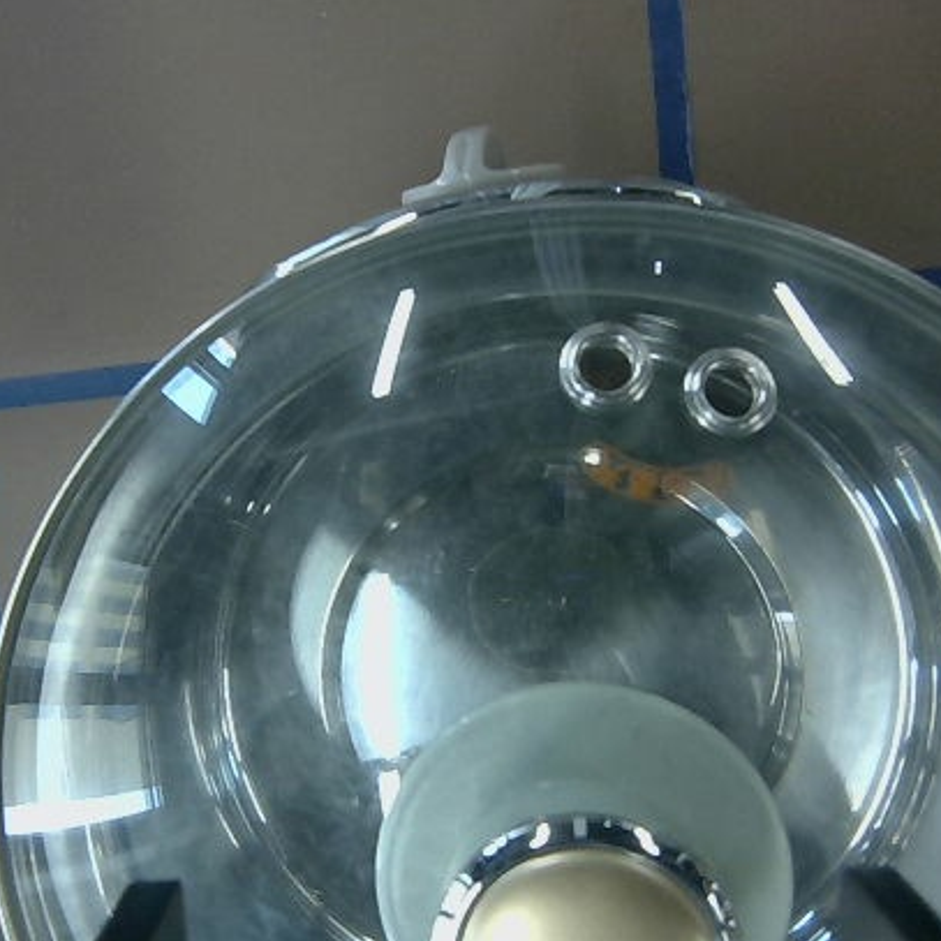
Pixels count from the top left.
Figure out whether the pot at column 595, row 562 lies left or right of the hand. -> right
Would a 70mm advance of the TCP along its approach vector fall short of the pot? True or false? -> true
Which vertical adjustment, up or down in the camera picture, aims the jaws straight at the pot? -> up
